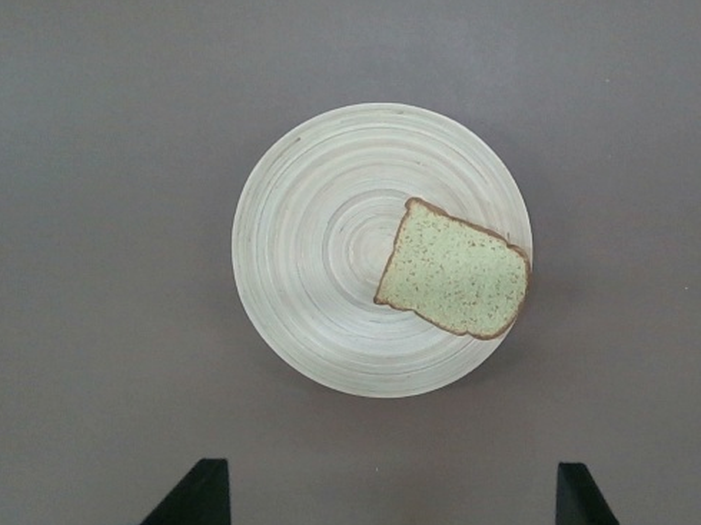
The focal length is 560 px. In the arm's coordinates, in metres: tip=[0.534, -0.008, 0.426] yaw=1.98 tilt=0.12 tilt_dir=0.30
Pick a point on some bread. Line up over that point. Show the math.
Bread: pixel (452, 272)
Going straight down, the gripper lands at: (425, 242)
Gap right in the picture ≈ 0.026 m
Gap up in the picture ≈ -0.029 m
Picture right, in the arm's axes = (cos(yaw), sin(yaw)) = (cos(1.98), sin(1.98)) = (-0.398, 0.917)
Picture up, in the arm's axes = (-sin(yaw), cos(yaw)) = (-0.917, -0.398)
Move = gap right · picture right + gap up · picture up = 0.026 · (-0.398, 0.917) + (-0.029) · (-0.917, -0.398) = (0.016, 0.035) m
Target = tip + move = (0.534, -0.008) + (0.016, 0.035) = (0.550, 0.027) m
Distance to move = √(0.016² + 0.035²) = 0.038 m
Lined up before moving (within 0.02 m)? 0.038 ≥ 0.02, so no
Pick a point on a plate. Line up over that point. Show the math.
Plate: pixel (319, 211)
Going straight down, the gripper lands at: (425, 242)
Gap right in the picture ≈ -0.108 m
Gap up in the picture ≈ 0.030 m
Picture right, in the arm's axes = (cos(yaw), sin(yaw)) = (cos(1.98), sin(1.98)) = (-0.398, 0.917)
Picture up, in the arm's axes = (-sin(yaw), cos(yaw)) = (-0.917, -0.398)
Move = gap right · picture right + gap up · picture up = -0.108 · (-0.398, 0.917) + 0.030 · (-0.917, -0.398) = (0.015, -0.111) m
Target = tip + move = (0.534, -0.008) + (0.015, -0.111) = (0.549, -0.119) m
Distance to move = √(0.015² + (-0.111)²) = 0.112 m
Lined up before moving (within 0.02 m)? 0.112 ≥ 0.02, so no
